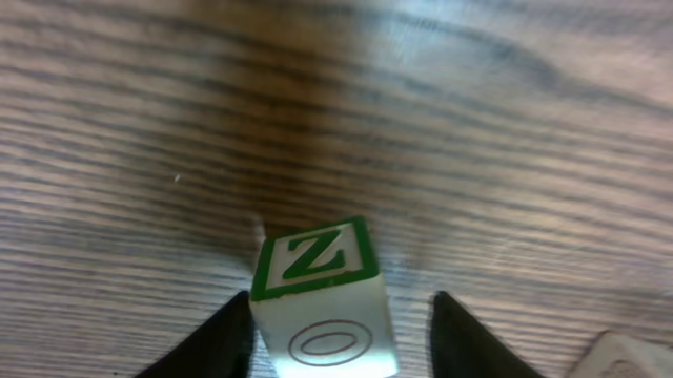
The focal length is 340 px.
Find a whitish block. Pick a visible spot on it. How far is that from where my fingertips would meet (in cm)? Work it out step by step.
Where the fingertips would meet: pixel (334, 310), depth ≈ 9.5 cm
Whitish block: pixel (319, 302), depth ≈ 7.5 cm
Forward = object depth - fingertip depth = 7.5 - 9.5 = -2.0 cm
Right of the fingertips ≈ -0.3 cm
Down from the fingertips ≈ -0.9 cm
Distance = sqrt(forward^2 + right^2 + down^2) = sqrt((-2.0)^2 + (-0.3)^2 + (-0.9)^2) = 2.2 cm
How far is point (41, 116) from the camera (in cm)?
8.7
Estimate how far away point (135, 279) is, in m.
0.106
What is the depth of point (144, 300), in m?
0.109
